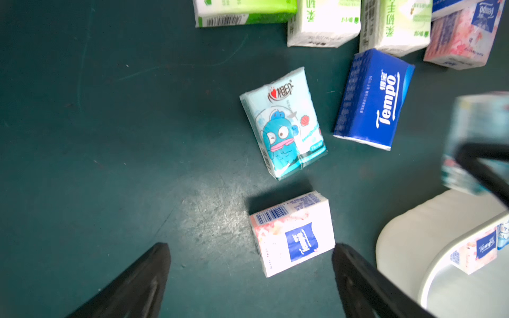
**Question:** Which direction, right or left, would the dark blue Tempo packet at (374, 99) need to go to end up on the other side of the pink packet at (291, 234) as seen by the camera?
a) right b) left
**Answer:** b) left

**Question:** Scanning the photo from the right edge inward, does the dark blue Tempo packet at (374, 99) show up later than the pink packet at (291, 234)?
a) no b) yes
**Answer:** a) no

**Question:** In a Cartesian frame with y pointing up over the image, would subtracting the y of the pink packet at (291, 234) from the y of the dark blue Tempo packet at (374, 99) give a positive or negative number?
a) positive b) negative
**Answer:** a) positive

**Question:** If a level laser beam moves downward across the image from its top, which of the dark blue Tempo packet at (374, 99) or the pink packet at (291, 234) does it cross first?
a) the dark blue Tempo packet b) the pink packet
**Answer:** a) the dark blue Tempo packet

